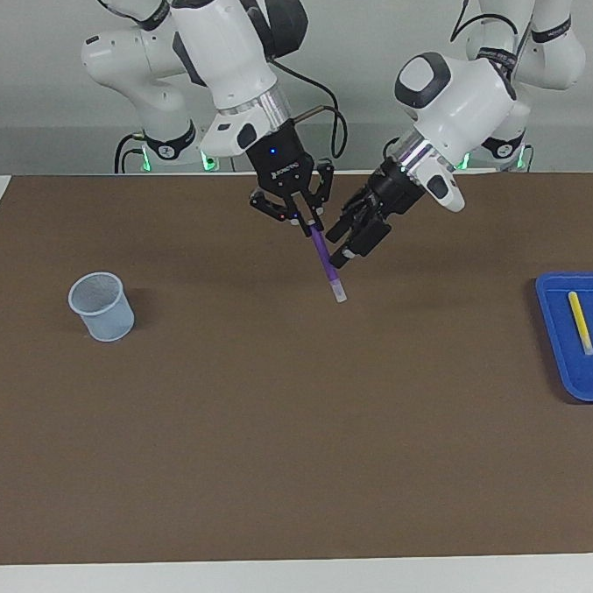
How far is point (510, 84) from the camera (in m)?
0.702
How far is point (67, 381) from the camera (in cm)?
93.9
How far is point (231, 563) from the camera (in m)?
0.777
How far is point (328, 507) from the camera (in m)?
0.826
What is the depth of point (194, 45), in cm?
62.2
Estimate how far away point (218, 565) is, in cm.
77.5
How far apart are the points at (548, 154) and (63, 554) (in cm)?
196.5
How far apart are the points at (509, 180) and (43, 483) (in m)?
1.090
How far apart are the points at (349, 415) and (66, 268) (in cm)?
64.1
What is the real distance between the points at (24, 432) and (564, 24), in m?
1.233
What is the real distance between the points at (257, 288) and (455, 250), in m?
0.418
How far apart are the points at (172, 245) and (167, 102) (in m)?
0.340
